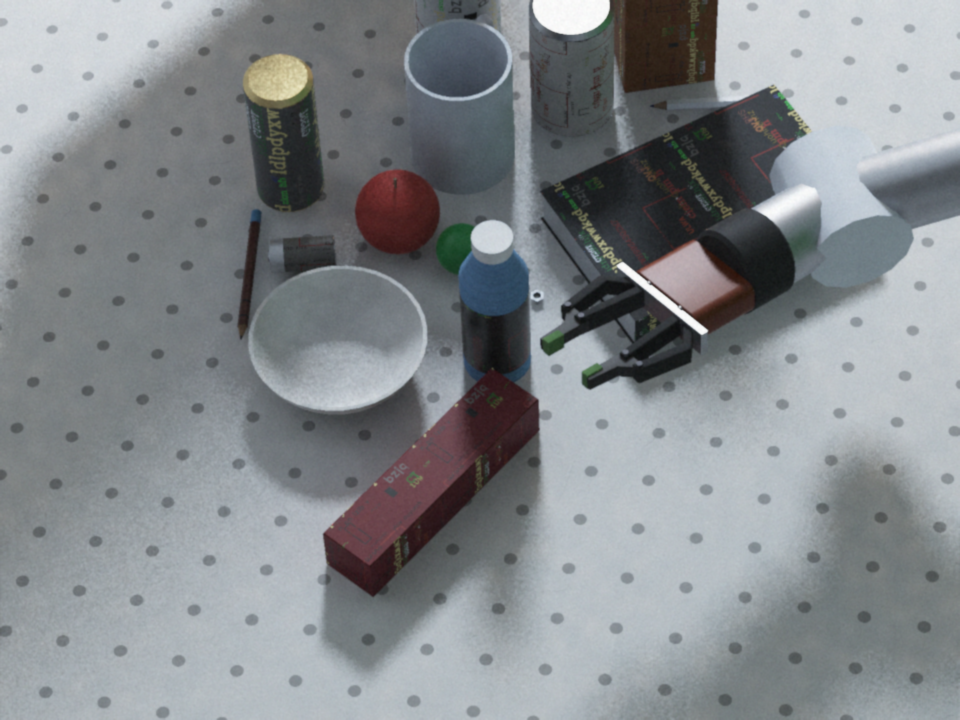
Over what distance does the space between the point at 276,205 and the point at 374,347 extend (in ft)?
0.51

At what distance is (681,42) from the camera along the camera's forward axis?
8.537 ft

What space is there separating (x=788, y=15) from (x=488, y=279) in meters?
0.45

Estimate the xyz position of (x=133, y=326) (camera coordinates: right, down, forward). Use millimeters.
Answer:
(-264, -26, 2521)

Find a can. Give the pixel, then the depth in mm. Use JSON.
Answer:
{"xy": [284, 132], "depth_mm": 2497}

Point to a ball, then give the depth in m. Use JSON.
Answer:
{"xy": [454, 246], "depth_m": 2.511}

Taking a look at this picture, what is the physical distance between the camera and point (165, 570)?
2392mm

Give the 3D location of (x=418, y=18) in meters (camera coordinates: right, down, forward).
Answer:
(-0.049, -0.270, 2.611)

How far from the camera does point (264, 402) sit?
247.6 cm

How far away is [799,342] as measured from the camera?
2494mm

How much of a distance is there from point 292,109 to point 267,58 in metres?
0.05

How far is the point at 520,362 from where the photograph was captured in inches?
97.06

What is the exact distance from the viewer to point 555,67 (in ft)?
8.36

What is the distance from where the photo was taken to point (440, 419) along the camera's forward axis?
2.41 m

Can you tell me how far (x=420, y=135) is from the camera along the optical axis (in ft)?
8.36

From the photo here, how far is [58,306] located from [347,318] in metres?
0.22

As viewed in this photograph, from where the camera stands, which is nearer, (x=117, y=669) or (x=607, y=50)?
(x=117, y=669)

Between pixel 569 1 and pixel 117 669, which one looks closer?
pixel 117 669
